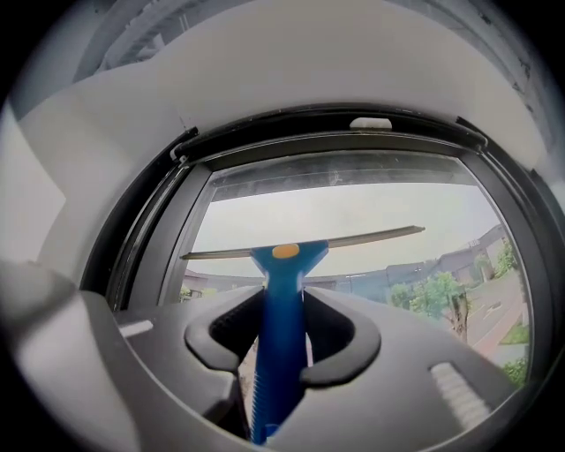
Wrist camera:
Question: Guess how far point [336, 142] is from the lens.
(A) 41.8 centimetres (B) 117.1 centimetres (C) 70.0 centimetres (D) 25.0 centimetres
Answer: (D)

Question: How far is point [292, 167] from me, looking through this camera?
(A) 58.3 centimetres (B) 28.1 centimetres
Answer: (B)

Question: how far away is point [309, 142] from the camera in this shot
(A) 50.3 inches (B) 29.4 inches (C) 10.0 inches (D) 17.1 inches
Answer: (C)

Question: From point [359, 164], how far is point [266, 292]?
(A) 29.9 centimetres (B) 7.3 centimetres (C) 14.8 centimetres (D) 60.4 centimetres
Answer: (A)

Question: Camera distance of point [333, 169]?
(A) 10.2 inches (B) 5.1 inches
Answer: (A)

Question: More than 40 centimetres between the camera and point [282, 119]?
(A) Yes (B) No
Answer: (B)

